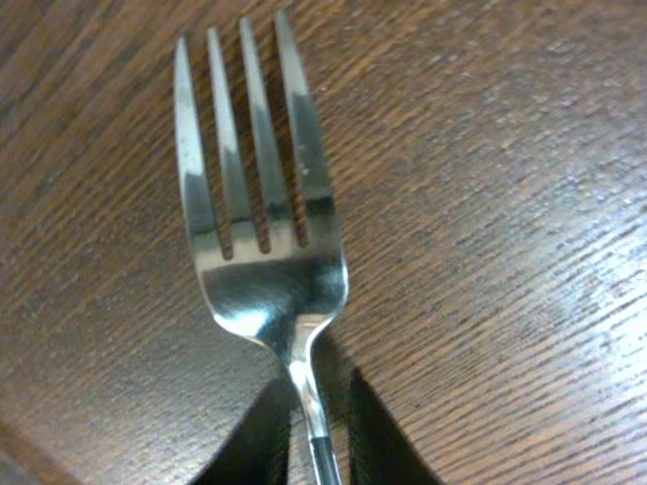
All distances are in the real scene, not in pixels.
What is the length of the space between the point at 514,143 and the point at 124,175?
2.88 inches

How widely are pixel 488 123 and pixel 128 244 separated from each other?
7.4cm

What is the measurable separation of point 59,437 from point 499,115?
12.7cm

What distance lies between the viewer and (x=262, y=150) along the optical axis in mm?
80

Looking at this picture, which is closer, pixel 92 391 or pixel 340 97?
pixel 340 97

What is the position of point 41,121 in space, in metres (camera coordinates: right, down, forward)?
(-0.055, -0.023, 0.083)

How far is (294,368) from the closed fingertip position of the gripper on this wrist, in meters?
0.010

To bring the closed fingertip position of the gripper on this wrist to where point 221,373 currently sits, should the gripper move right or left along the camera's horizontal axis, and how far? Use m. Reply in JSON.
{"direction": "left", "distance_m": 0.021}

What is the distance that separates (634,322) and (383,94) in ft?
0.215

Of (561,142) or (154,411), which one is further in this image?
(154,411)

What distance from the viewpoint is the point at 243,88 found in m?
0.078

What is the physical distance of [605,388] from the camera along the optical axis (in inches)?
3.59

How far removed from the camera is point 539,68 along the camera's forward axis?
7.2 centimetres

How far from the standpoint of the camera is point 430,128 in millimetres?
77

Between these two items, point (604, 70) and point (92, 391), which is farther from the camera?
point (92, 391)

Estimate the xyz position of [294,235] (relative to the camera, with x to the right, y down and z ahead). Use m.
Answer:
(-0.006, -0.001, 0.084)

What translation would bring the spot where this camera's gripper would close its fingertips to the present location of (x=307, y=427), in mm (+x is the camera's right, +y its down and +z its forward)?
(-1, 6, 1)

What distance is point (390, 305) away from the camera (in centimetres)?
8.9

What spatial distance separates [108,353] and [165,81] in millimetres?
63

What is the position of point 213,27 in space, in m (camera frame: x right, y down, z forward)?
(-0.019, -0.037, 0.075)

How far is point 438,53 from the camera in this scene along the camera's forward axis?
7.3 centimetres

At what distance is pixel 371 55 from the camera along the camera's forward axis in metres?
0.074

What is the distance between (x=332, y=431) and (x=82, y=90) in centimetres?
8.9

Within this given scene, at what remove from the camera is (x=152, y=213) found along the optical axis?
0.286 ft
